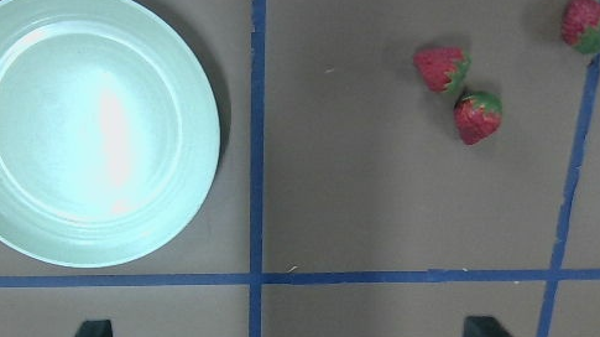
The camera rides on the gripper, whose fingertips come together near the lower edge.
(1) How much approach distance remains between the fingertips and the plate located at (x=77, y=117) (inches)? A rough figure will do.
Solution: 10in.
(2) As the gripper's camera sees it, which way, up or down, to aim at the plate?
Solution: Up.
(3) How far should the hand move laterally to line up with the plate (inches)? A rough figure will do.
Solution: 5in left.
